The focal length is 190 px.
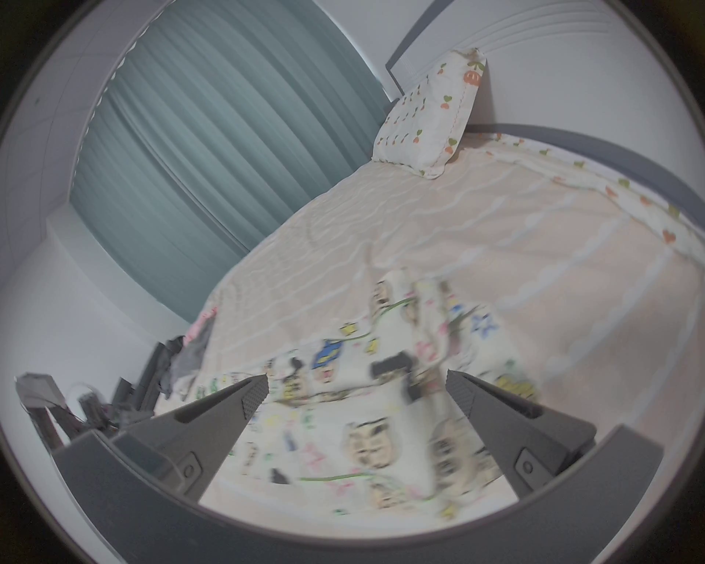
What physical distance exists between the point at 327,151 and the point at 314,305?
136.5cm

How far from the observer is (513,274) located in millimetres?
166

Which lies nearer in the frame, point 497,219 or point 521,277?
point 521,277

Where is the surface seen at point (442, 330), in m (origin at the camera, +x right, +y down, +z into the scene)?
(0.080, 0.043, 0.157)

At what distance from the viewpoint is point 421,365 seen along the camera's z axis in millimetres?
151

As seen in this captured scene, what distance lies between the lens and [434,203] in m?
0.336

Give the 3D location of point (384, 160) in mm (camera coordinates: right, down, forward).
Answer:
(156, -584, 814)

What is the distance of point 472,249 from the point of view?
217 mm

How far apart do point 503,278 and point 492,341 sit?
0.078 meters

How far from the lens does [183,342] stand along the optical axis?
0.755 metres

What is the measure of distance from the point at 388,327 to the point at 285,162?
153.1 centimetres

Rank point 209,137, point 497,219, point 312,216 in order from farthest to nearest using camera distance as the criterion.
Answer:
point 209,137
point 312,216
point 497,219

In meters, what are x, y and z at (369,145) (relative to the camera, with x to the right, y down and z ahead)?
(0.135, -1.040, 1.261)

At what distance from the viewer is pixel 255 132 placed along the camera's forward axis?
3.537 feet

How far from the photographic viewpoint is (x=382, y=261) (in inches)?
12.02

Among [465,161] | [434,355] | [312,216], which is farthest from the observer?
[312,216]

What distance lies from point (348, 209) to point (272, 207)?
1.126m

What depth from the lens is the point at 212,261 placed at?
1633 mm

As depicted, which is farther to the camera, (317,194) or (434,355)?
(317,194)

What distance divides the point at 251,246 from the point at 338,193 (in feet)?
3.760

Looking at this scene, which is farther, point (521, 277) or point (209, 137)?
point (209, 137)

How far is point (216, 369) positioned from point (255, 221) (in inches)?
54.74

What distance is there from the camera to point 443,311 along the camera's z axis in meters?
0.165
